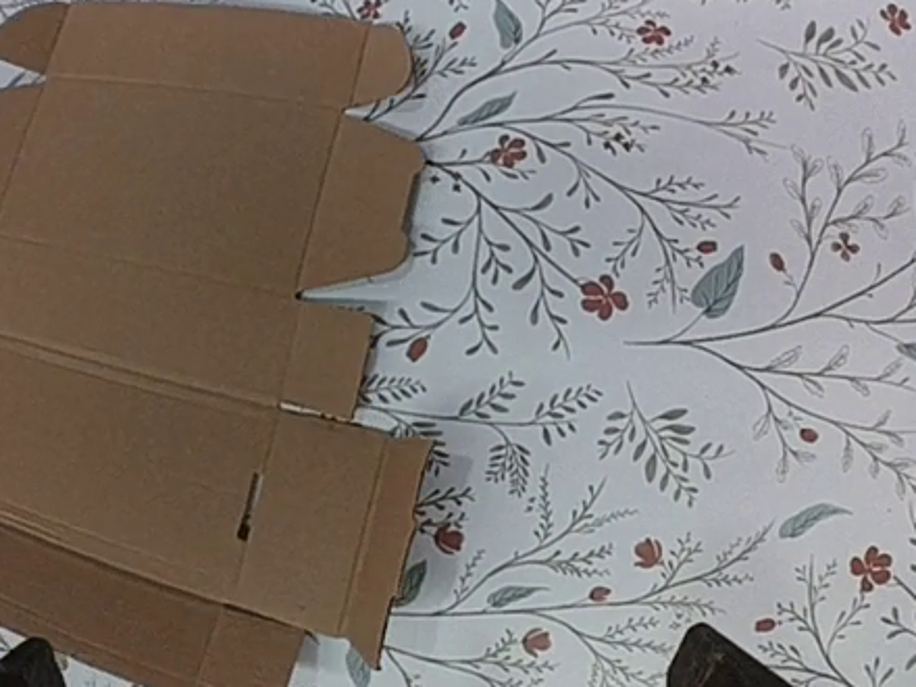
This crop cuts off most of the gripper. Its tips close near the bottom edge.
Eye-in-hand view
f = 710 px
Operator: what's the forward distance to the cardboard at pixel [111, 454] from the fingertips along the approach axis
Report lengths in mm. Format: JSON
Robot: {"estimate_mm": 194}
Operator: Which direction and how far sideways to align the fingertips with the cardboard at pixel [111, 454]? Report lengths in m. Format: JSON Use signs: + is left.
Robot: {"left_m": 0.114}
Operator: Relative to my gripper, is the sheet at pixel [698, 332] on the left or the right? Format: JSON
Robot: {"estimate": "right"}
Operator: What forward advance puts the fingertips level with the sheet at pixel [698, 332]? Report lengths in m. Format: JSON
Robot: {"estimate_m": 0.172}
